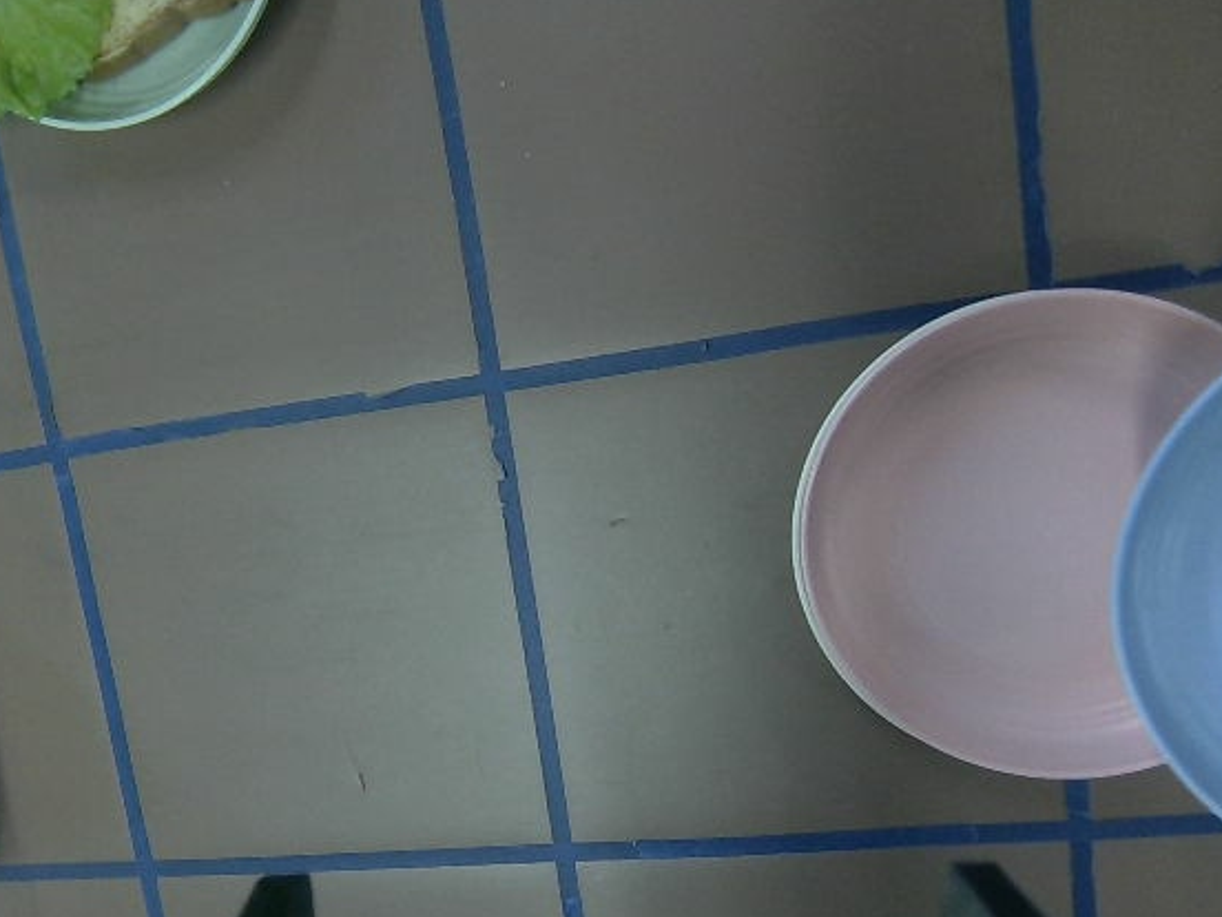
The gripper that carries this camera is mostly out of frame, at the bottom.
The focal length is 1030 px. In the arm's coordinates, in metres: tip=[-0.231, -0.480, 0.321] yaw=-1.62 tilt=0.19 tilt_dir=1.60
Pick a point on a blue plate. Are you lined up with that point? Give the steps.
Blue plate: at (1178, 608)
Going straight down, the gripper lands at: (709, 553)
Offset right in the image ≈ 0.188 m
Offset up in the image ≈ -0.015 m
Image right, in the arm's axes = (cos(yaw), sin(yaw)) = (cos(-1.62), sin(-1.62)) = (-0.049, -0.999)
Image up, in the arm's axes = (-sin(yaw), cos(yaw)) = (0.999, -0.049)
Move = offset right × image right + offset up × image up = 0.188 × (-0.049, -0.999) + (-0.015) × (0.999, -0.049) = (-0.024, -0.187) m
New position = tip + move = (-0.231, -0.480) + (-0.024, -0.187) = (-0.255, -0.667) m
Length of the move = √((-0.024)² + (-0.187)²) = 0.189 m
Lined up (within 0.02 m)? 0.189 ≥ 0.02, so no
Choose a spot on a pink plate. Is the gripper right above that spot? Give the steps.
Pink plate: at (970, 475)
Going straight down, the gripper lands at: (709, 553)
Offset right in the image ≈ 0.112 m
Offset up in the image ≈ 0.038 m
Image right, in the arm's axes = (cos(yaw), sin(yaw)) = (cos(-1.62), sin(-1.62)) = (-0.049, -0.999)
Image up, in the arm's axes = (-sin(yaw), cos(yaw)) = (0.999, -0.049)
Move = offset right × image right + offset up × image up = 0.112 × (-0.049, -0.999) + 0.038 × (0.999, -0.049) = (0.032, -0.114) m
New position = tip + move = (-0.231, -0.480) + (0.032, -0.114) = (-0.199, -0.594) m
Length of the move = √(0.032² + (-0.114)²) = 0.118 m
Lined up (within 0.02 m)? 0.118 ≥ 0.02, so no
